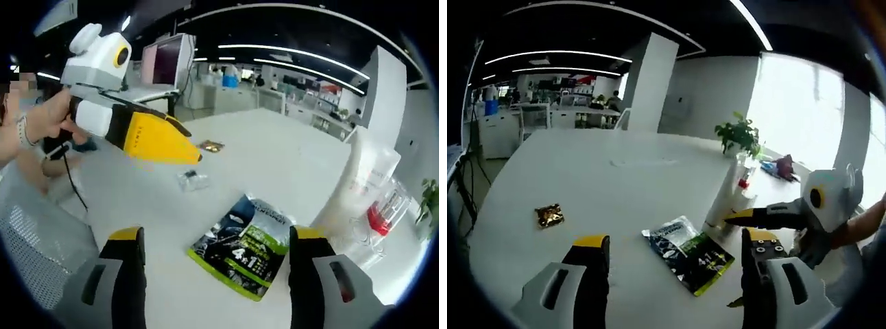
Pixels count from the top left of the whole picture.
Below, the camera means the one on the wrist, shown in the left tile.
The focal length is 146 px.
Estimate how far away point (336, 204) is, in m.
0.101
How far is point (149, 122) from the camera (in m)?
0.066
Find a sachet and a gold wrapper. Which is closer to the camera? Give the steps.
Sachet: pixel (245, 253), depth ≈ 16.8 cm
Gold wrapper: pixel (210, 145), depth ≈ 42.0 cm
Depths: 16.8 < 42.0
Closer to the camera: sachet
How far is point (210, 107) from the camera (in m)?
3.296
